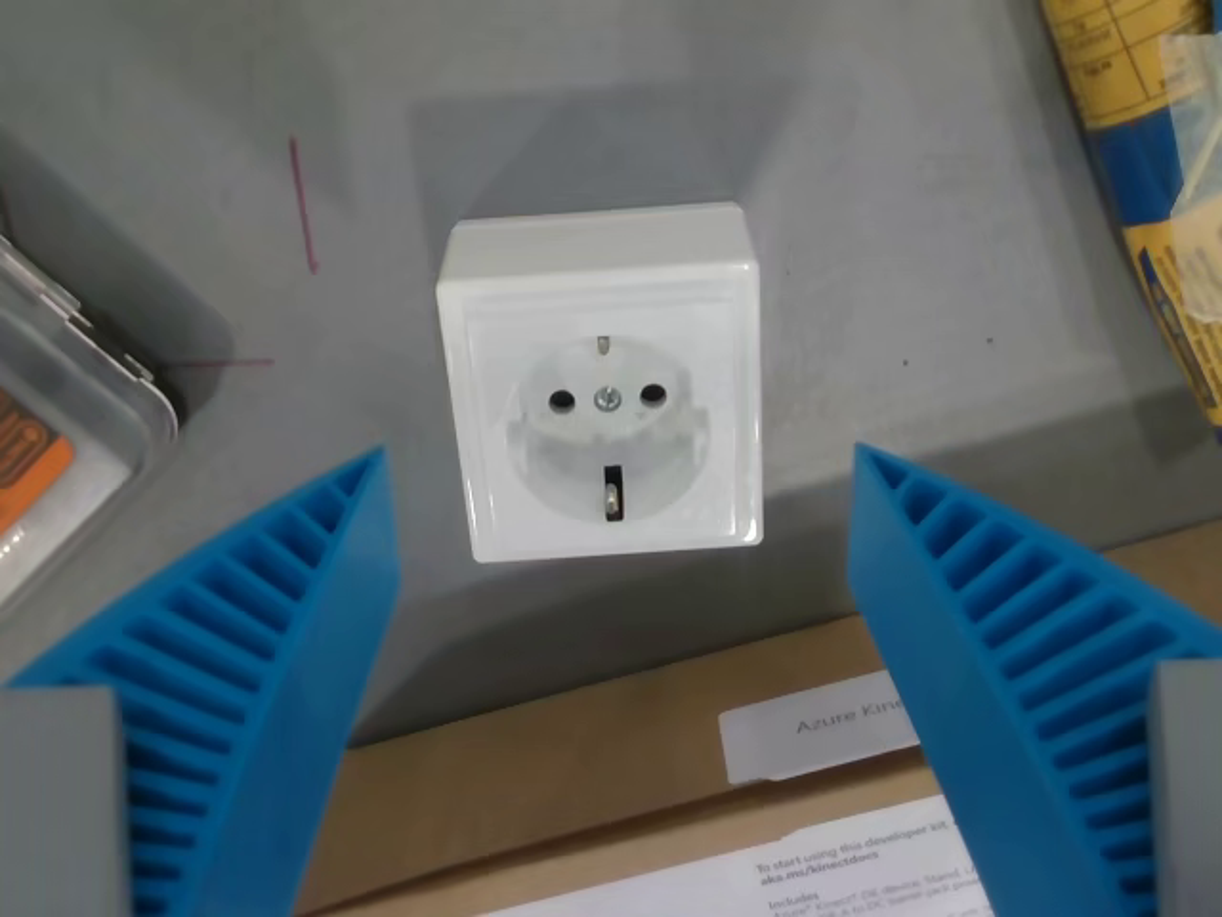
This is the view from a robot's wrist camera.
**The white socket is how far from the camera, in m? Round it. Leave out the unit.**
0.22

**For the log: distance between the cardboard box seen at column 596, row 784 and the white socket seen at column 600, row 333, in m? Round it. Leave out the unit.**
0.11

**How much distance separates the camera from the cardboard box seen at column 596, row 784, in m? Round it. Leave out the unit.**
0.27

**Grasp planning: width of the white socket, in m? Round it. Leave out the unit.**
0.06

